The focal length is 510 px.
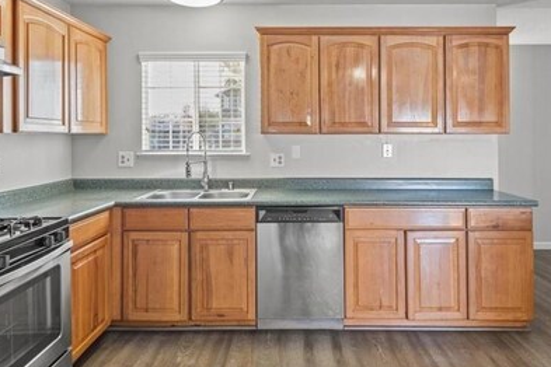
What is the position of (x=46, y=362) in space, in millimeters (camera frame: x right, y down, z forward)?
(-1087, 844, 2535)

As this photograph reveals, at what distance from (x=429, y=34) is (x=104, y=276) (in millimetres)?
2857

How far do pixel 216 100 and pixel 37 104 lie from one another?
1538 mm

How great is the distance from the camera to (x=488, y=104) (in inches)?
148

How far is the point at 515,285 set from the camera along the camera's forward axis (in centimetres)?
348

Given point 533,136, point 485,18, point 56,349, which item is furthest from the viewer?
point 533,136

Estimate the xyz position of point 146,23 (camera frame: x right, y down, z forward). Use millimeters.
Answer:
(-1072, -1337, 4178)

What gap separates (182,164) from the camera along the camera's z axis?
13.9ft

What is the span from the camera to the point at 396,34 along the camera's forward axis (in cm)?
373

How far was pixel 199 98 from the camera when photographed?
423 cm

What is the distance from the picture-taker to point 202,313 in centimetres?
356

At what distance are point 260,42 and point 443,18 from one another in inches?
62.3

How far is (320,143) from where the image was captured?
165 inches

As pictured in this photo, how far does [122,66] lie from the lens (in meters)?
4.21

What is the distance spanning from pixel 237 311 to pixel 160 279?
0.57 m

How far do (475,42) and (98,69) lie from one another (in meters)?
2.88

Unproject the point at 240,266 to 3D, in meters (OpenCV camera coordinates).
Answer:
(-0.24, 0.56, 3.53)

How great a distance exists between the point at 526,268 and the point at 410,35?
182 cm

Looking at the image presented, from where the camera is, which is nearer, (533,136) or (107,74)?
(107,74)

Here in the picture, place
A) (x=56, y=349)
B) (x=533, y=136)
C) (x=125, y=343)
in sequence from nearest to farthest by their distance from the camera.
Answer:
(x=56, y=349)
(x=125, y=343)
(x=533, y=136)

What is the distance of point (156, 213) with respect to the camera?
11.6 feet

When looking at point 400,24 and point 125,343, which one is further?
point 400,24

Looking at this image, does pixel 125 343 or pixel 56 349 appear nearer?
pixel 56 349
